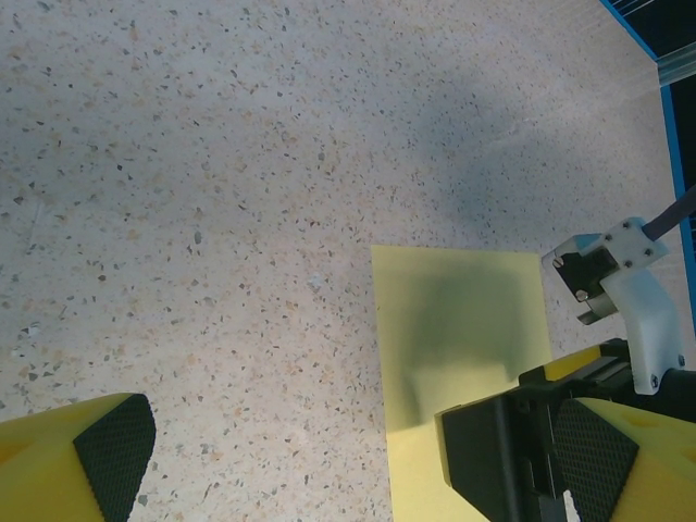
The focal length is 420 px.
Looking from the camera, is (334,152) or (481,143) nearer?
(334,152)

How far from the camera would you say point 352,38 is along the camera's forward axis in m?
0.27

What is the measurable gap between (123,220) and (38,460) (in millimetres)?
125

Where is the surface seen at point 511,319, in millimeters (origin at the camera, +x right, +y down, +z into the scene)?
(126, 45, 326)

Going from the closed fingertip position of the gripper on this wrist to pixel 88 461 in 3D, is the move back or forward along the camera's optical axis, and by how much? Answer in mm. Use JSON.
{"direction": "back", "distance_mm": 21}

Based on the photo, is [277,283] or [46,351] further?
[277,283]

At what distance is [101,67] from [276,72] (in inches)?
3.37

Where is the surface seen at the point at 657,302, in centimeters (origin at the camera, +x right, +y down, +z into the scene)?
(14.6, 2.0, 19.8)

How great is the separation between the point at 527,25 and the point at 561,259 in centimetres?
32.2

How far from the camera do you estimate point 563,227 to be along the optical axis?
0.40m

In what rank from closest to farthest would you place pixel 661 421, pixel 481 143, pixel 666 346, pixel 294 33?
pixel 661 421
pixel 666 346
pixel 294 33
pixel 481 143

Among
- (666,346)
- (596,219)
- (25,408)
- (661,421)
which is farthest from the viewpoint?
(596,219)

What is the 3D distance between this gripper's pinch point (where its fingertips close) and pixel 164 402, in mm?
110

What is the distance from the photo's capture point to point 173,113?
0.19 meters

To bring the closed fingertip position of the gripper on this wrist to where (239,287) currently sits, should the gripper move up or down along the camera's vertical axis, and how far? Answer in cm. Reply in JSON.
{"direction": "up", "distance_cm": 2.2}

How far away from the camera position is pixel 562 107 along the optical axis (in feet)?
1.44

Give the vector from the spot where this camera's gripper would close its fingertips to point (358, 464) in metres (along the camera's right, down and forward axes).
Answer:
(0.004, 0.073, 0.128)

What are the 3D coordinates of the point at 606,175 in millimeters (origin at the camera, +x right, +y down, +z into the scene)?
(299, -98, 485)

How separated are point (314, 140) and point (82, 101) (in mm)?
111

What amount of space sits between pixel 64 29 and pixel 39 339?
0.399 ft

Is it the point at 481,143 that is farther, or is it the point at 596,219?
the point at 596,219

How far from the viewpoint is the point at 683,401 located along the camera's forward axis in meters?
0.17

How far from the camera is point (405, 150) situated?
0.28 meters

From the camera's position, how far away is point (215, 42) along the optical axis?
8.14 inches

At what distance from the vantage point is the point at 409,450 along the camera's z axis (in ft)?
0.80

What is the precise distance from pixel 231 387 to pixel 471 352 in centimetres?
17.2

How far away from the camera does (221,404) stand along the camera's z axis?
0.600ft
